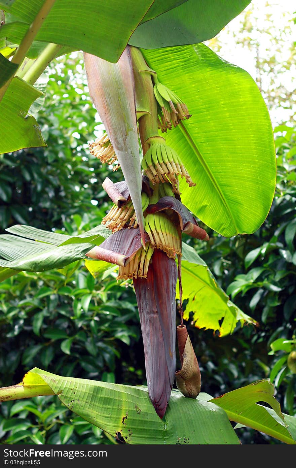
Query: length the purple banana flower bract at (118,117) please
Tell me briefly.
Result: Somewhere around 0.41 metres.
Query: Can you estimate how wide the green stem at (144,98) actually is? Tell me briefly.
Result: 0.05 metres wide.
